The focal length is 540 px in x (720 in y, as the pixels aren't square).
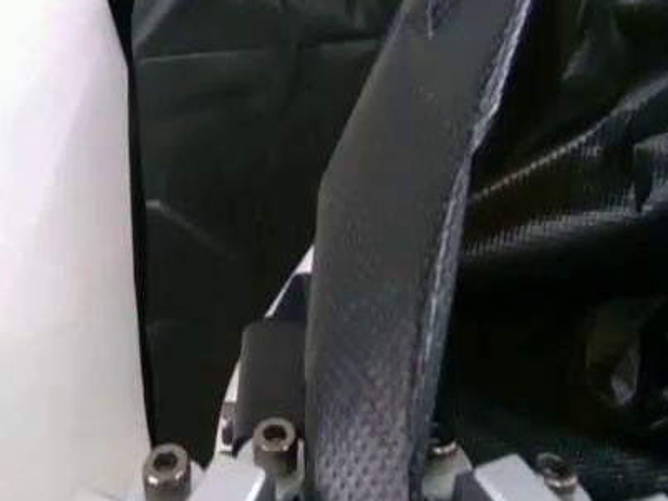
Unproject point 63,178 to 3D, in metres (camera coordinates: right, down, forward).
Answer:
(-0.168, -0.034, 0.322)

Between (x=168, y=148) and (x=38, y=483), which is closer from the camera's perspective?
(x=168, y=148)

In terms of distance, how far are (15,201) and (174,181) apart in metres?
0.10

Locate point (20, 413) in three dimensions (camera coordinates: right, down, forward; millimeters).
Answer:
(-222, 86, 353)

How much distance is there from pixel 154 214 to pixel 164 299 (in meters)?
0.04

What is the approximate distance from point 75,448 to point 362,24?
0.31 metres

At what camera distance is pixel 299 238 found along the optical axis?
371 millimetres

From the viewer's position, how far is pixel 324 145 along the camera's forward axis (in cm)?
36.2

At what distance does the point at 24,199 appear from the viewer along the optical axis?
31.4 centimetres

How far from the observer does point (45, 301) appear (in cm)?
33.9

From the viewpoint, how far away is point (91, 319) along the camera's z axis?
359 mm

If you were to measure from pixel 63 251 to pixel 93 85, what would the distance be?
0.274ft

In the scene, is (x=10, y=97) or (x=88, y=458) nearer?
(x=10, y=97)

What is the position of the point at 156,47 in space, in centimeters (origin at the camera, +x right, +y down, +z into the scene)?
(-9.3, -8.0, 28.0)

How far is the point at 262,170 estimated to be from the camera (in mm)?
343

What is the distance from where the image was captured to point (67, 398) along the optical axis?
0.37 metres

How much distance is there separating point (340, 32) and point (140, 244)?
0.519ft

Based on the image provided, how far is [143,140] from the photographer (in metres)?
0.29

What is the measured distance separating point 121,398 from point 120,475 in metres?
0.06

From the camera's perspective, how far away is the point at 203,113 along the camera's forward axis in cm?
30.6

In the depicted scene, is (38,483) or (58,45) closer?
(58,45)
